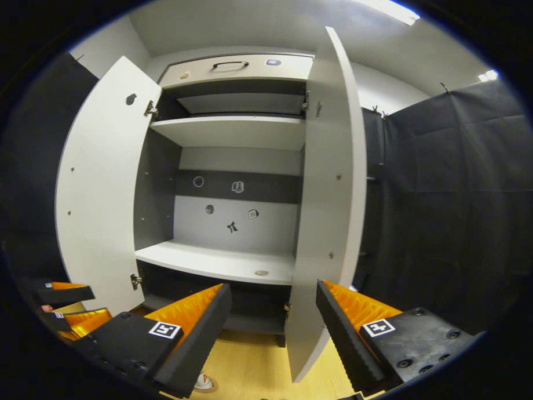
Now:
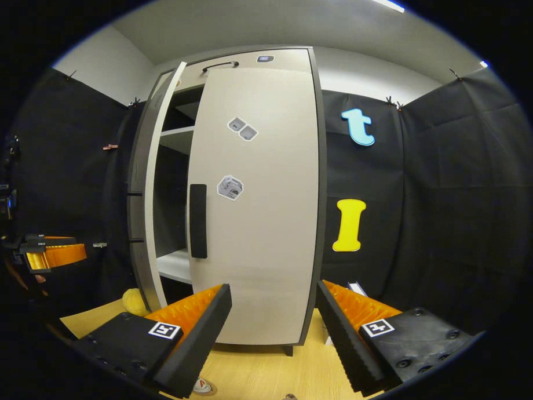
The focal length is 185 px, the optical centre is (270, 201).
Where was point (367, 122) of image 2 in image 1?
hidden
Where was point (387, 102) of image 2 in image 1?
[373, 110]
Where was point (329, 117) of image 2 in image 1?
hidden
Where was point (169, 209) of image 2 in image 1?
[161, 198]
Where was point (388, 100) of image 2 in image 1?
[374, 108]
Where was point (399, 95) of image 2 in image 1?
[385, 105]
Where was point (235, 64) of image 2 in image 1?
[245, 64]
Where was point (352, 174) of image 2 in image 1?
hidden
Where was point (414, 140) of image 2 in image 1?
[395, 147]
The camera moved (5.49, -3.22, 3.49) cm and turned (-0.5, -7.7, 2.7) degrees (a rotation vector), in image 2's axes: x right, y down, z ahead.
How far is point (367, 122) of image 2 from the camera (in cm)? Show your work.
Same point in image 1: hidden, so can't triangulate
Estimated depth: about 97.0 cm
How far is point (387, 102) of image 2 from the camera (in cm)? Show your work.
Same point in image 1: (373, 110)
Lens distortion: too large to triangulate
Estimated depth: about 100.1 cm
